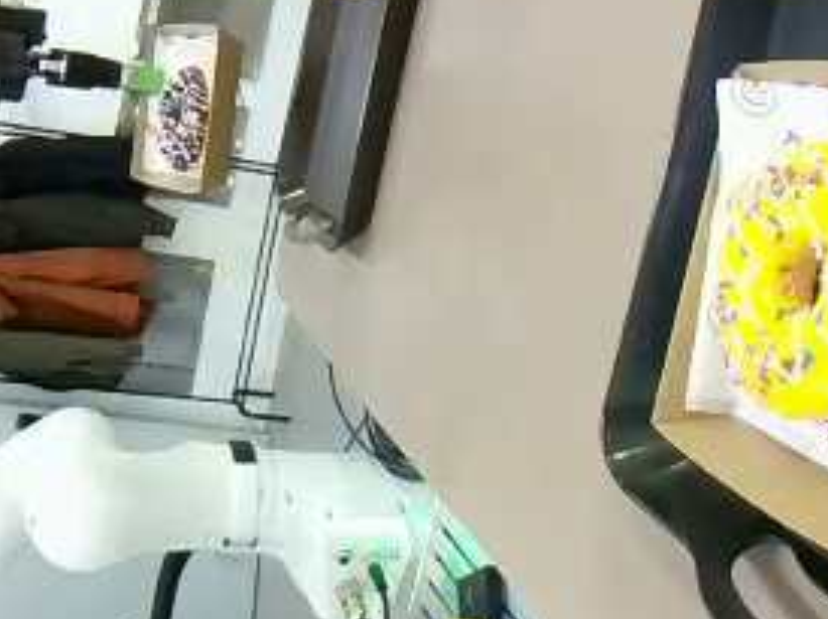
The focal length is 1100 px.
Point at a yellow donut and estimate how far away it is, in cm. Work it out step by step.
Location: (823, 312)
Opposite edges: (824, 143), (824, 418)
Apparent size = 418 - 143 = 275 px
Real size ~ 8.9 cm
Distance = focal length * real size / apparent size = 1100 * 8.9 / 275 = 35.6 cm
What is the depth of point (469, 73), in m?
0.747
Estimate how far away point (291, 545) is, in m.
1.090
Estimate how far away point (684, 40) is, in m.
0.494
